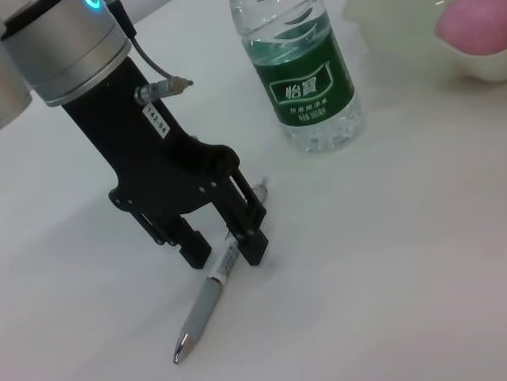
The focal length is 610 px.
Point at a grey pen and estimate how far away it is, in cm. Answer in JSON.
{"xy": [210, 302], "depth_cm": 36.7}
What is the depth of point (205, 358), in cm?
34.4
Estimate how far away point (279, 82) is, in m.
0.408
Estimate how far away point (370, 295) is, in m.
0.327
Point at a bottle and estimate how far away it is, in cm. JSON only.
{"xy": [295, 49], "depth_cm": 39.3}
